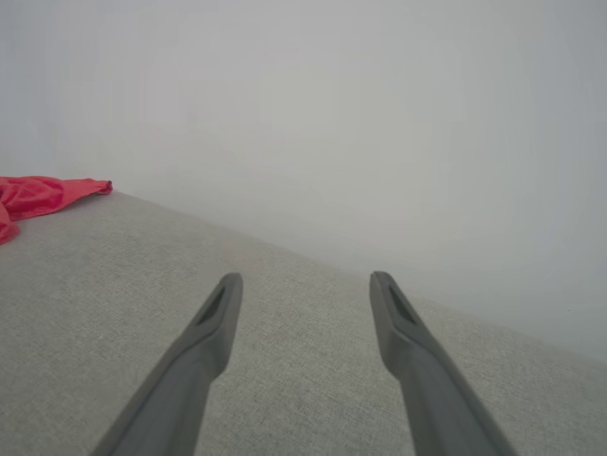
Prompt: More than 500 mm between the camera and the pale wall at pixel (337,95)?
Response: No

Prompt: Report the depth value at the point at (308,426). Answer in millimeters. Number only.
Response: 198

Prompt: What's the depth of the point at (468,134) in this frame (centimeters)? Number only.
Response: 34.4

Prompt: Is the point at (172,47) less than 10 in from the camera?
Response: No

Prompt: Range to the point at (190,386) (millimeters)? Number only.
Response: 71

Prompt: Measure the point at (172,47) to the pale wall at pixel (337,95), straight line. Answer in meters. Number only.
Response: 0.260

